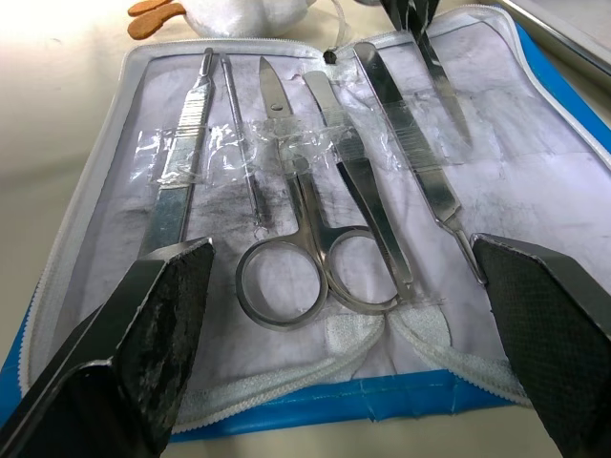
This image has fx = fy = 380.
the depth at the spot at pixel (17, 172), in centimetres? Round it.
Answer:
12
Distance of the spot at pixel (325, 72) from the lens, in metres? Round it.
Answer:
0.16
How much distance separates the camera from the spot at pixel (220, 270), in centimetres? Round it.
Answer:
10
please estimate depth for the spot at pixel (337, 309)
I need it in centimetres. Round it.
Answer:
9
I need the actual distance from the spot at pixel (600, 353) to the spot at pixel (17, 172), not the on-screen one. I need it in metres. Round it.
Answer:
0.16
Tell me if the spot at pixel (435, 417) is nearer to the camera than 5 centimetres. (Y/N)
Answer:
N
